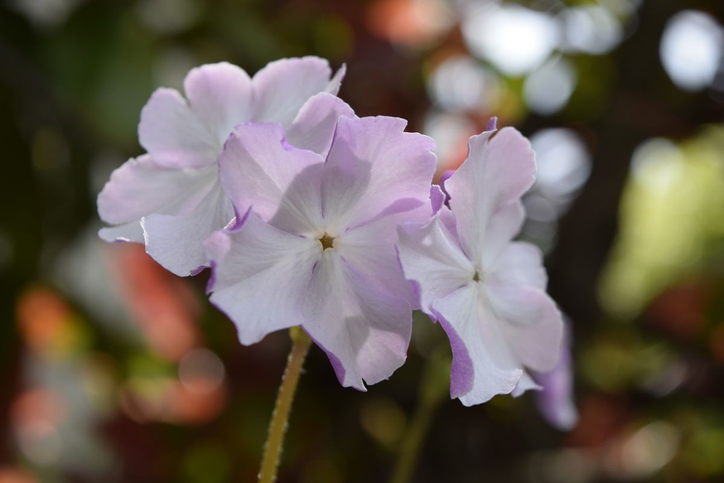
If you measured the ruffled petal at pixel (355, 323) with a tape, what would you get along its longest side, in centimetres? No need to be exact.
2 centimeters

Before I go further, how long is the primrose flower at pixel (484, 271), in centimetres? No need to be exact.
4 centimeters

Actual length of the flower cluster, please. In centimetres, please. No need to be exact.
6 centimeters

Range to the primrose flower at pixel (484, 271), in centimetres? No need to be exact.
17 centimeters

